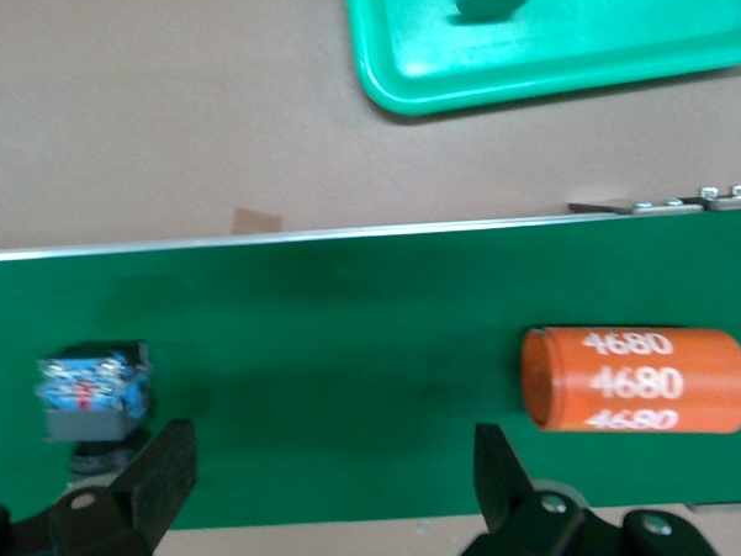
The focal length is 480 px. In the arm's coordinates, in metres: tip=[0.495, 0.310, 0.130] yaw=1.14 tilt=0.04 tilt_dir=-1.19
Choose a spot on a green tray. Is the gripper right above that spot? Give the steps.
Green tray: at (591, 28)
Where the gripper would land: (350, 366)
Error right in the picture ≈ 0.136 m
Error up in the picture ≈ 0.174 m
Picture right, in the arm's axes = (cos(yaw), sin(yaw)) = (cos(1.14), sin(1.14)) = (0.418, 0.909)
Picture up, in the arm's axes = (-sin(yaw), cos(yaw)) = (-0.909, 0.418)
Move = error right · picture right + error up · picture up = 0.136 · (0.418, 0.909) + 0.174 · (-0.909, 0.418) = (-0.101, 0.196) m
Target = tip + move = (0.495, 0.310) + (-0.101, 0.196) = (0.394, 0.506) m
Distance to move = √((-0.101)² + 0.196²) = 0.220 m
Lined up (within 0.02 m)? 0.220 ≥ 0.02, so no
